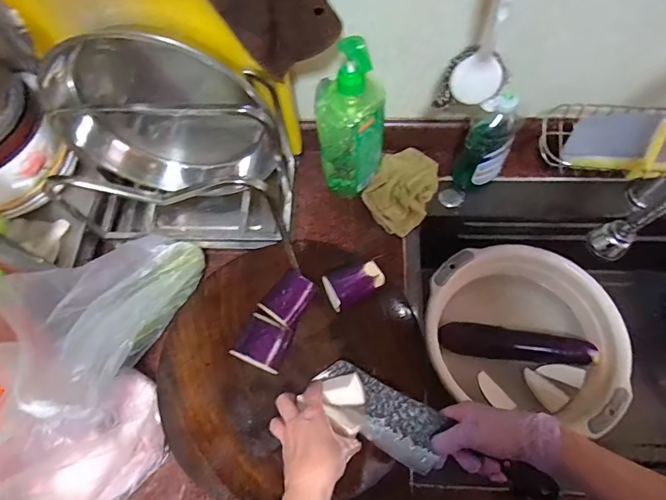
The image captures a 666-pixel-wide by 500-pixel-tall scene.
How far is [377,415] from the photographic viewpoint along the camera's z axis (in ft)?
1.681

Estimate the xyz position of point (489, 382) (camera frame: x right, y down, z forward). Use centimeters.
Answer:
(25.8, 21.8, 70.5)

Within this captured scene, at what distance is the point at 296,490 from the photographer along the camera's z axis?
0.394 meters

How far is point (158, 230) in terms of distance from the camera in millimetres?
682

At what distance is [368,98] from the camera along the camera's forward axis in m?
0.556

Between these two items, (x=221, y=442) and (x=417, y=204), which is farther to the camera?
(x=417, y=204)

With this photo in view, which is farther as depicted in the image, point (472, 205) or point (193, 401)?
point (472, 205)

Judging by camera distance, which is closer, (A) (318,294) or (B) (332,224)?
(A) (318,294)

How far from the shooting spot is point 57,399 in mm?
427

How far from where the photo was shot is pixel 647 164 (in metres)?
0.526

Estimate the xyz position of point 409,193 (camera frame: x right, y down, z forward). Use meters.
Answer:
(0.122, -0.090, 0.686)

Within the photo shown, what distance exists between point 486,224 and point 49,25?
0.642 metres

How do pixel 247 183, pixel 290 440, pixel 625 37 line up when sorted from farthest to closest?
pixel 625 37 > pixel 247 183 > pixel 290 440

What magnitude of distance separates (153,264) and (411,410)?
1.258 ft

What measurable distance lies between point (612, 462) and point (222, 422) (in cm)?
42.2

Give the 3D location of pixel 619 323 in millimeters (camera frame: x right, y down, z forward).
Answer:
(447, 115, 671)

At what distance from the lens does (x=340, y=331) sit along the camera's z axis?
585 mm

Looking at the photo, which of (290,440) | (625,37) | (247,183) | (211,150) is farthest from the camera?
(211,150)

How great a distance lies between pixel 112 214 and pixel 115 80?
0.259 meters

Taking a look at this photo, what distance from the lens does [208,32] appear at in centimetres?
50.8

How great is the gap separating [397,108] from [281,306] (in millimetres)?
344

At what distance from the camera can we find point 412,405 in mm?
505
